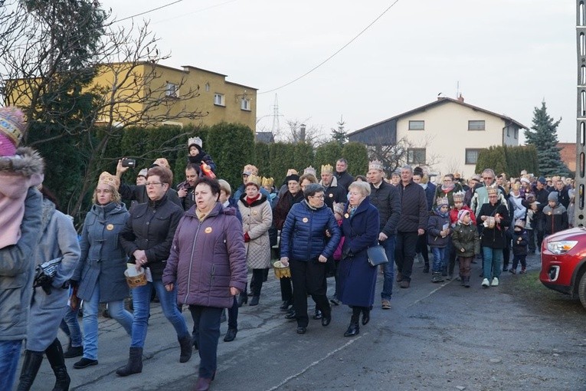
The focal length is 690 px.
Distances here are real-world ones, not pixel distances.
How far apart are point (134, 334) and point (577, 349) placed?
199 inches

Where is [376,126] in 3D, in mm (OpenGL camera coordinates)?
(8174, 6711, -67250)

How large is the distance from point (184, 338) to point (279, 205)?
4.31 m

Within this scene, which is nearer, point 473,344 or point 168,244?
point 168,244

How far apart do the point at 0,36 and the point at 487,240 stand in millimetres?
8804

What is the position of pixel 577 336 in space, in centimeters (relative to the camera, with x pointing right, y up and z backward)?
(361, -179, -872)

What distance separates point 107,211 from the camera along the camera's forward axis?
7.20 m

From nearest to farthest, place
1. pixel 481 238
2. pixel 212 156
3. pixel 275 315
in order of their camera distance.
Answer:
pixel 275 315 < pixel 481 238 < pixel 212 156

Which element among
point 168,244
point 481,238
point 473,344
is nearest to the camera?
point 168,244

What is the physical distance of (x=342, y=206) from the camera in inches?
404

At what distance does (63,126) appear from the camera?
10.1 metres

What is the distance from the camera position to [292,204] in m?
11.0

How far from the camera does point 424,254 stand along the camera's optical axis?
14719mm

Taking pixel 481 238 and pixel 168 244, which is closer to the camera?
pixel 168 244

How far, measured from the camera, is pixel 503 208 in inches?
502

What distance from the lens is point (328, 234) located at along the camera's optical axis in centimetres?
889

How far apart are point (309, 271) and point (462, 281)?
5.04 m

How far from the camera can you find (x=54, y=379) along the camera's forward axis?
6.57m

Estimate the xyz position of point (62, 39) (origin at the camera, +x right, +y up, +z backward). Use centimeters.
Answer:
(-317, 214, -944)

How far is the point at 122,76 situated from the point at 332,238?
10750 mm

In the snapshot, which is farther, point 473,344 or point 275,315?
point 275,315

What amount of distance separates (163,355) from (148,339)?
82 centimetres

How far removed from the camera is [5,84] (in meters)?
9.59
